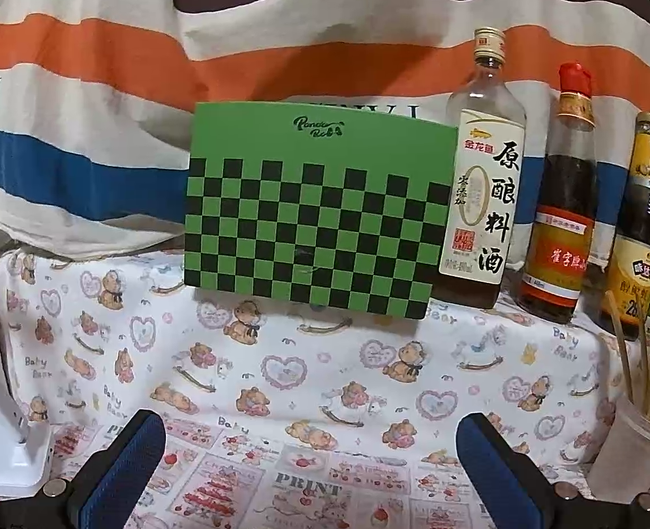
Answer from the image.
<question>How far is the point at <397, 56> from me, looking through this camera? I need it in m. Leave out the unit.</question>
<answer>0.309</answer>
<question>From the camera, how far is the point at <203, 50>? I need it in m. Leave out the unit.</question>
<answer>0.270</answer>
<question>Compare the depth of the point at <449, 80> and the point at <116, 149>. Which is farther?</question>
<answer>point at <449, 80></answer>
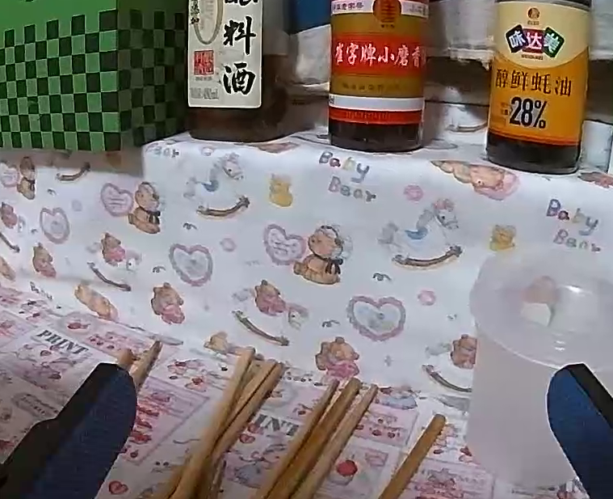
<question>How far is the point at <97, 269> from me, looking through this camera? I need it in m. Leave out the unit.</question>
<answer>0.375</answer>
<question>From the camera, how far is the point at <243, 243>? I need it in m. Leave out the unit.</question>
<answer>0.322</answer>
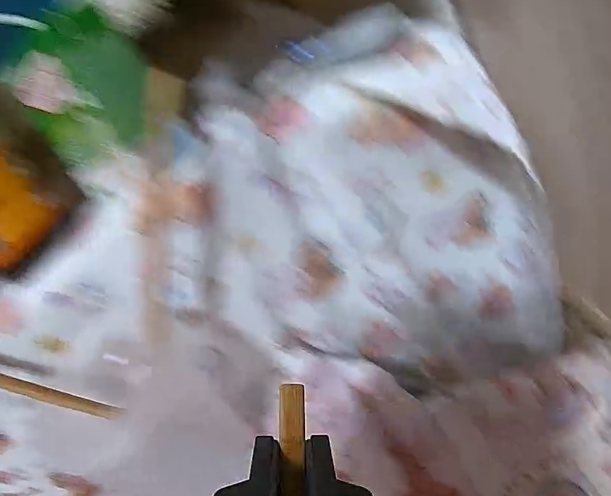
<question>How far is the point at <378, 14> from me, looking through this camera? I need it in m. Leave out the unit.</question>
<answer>0.230</answer>
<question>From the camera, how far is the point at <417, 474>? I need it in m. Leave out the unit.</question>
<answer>0.187</answer>
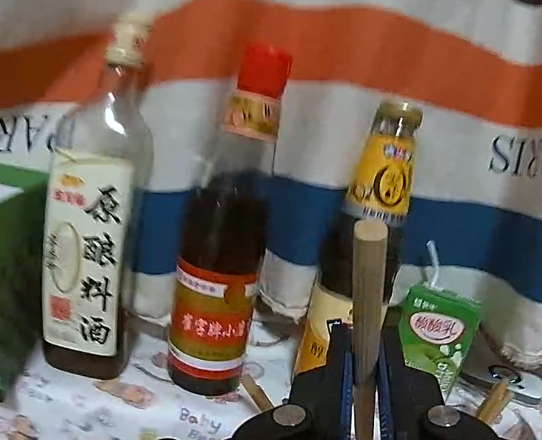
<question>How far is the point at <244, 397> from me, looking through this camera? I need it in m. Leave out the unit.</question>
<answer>0.300</answer>
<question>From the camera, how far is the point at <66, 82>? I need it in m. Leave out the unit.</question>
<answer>0.313</answer>
